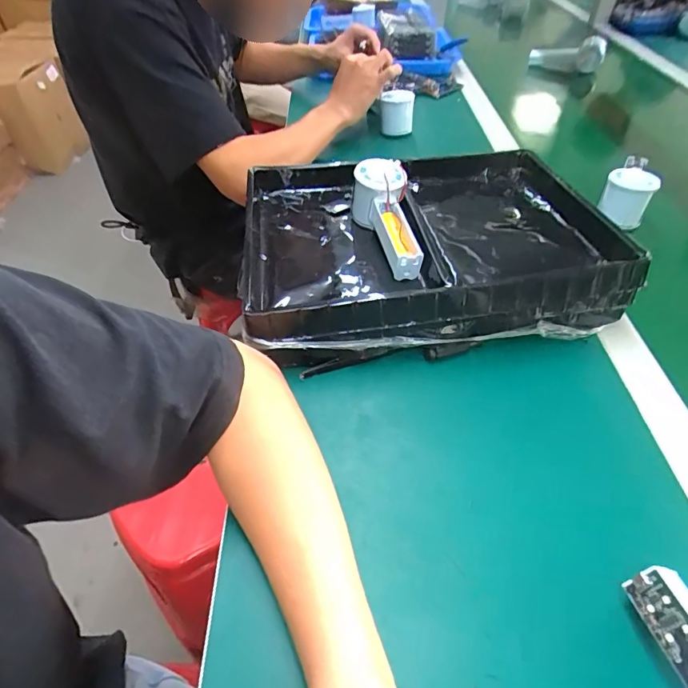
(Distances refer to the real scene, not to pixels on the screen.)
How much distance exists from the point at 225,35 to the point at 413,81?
39.1 cm

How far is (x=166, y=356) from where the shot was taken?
0.954 feet

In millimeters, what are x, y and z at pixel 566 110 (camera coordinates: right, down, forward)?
(574, -605, 1185)

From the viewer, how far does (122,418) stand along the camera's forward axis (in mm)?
269

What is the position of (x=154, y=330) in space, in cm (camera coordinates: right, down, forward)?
(-12.3, -0.9, 29.7)

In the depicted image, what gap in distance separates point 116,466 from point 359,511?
0.573ft

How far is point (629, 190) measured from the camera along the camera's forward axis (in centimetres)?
56.3

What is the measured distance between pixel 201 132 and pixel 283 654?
0.597 m

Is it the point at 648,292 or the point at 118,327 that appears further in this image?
the point at 648,292

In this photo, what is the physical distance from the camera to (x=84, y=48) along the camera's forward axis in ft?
1.999

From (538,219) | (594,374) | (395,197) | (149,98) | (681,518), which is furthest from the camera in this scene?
(149,98)

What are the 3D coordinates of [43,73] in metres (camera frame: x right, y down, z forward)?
(-1.416, -1.276, 2.159)

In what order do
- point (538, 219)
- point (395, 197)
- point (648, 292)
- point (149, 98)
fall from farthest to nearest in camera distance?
point (648, 292)
point (149, 98)
point (538, 219)
point (395, 197)

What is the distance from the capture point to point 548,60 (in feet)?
3.467

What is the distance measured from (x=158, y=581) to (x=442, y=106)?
100.5cm

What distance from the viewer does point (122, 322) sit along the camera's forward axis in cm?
27.3

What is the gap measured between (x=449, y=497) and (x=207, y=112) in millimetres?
546

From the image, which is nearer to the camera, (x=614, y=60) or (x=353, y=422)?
(x=353, y=422)

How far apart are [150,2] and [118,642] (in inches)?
27.60

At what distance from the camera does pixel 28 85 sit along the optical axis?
7.129 ft

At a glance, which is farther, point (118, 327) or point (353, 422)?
point (353, 422)

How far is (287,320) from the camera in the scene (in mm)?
404

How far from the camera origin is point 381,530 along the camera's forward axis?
33.8 cm
